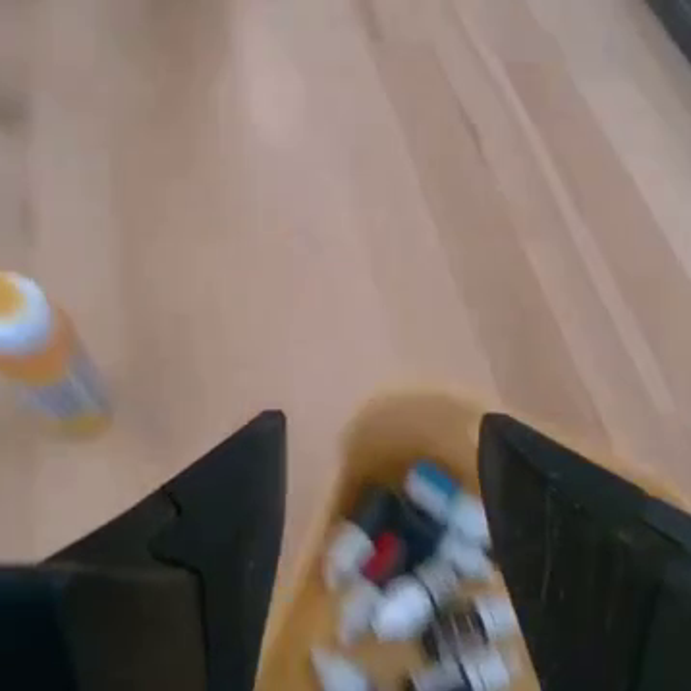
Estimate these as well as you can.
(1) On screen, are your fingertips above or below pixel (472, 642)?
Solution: Above.
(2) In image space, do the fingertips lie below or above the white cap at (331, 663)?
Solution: Above.
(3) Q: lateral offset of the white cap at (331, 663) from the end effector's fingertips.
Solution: Left by 0.7 cm.
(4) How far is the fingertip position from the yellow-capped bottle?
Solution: 17.6 cm.
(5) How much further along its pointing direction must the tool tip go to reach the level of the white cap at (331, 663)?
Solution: 9.7 cm.
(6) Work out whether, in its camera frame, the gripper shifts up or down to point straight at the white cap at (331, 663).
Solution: Down.
